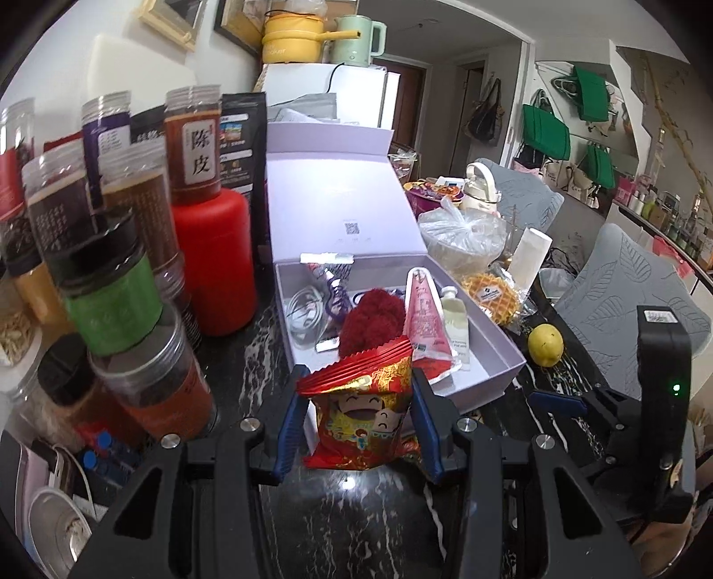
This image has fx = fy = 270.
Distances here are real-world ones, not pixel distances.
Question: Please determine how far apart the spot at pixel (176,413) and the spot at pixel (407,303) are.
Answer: 269 millimetres.

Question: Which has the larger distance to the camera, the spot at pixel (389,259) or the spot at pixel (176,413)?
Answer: The spot at pixel (389,259).

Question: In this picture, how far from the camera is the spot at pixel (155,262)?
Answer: 170 millimetres.

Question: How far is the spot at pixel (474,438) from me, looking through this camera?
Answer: 69 millimetres.

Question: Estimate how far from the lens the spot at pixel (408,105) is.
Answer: 3059 millimetres.

